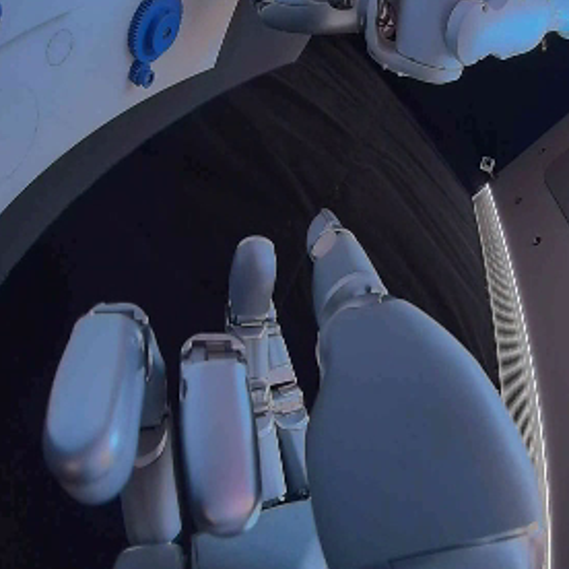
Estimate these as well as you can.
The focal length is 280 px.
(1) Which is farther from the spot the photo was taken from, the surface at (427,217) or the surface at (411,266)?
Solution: the surface at (427,217)
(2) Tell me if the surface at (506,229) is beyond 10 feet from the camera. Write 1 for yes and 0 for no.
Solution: 0
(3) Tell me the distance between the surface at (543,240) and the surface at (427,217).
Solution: roughly 3.1 feet
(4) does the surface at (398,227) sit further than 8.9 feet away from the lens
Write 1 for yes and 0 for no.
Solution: 0
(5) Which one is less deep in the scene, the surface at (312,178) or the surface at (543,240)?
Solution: the surface at (312,178)
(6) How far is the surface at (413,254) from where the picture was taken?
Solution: roughly 4.3 feet
